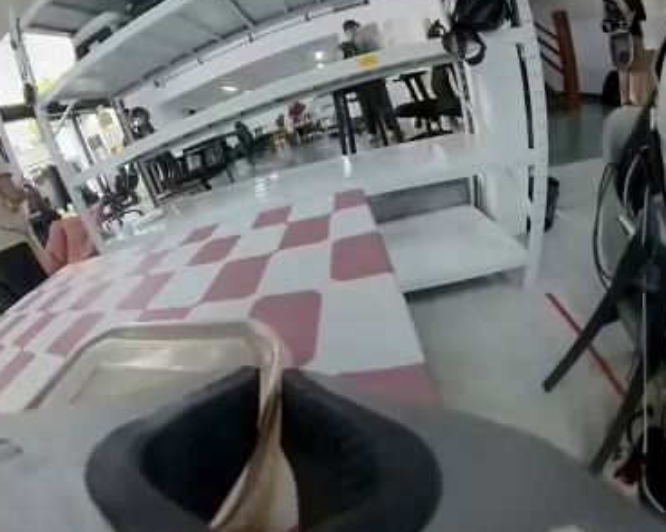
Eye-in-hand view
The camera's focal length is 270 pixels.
the container at [143, 361] distance from lens ... 16.7 cm
the spot at pixel [270, 250] distance from lens ... 33.5 cm
the spot at pixel [317, 183] distance from lens ... 105.9 cm
the spot at pixel [75, 9] distance from lens ... 58.3 cm
the spot at pixel [484, 165] distance from lens ... 92.9 cm
the spot at pixel [505, 239] distance from lens ... 125.2 cm
the spot at pixel [57, 151] z distance from camera ... 76.7 cm
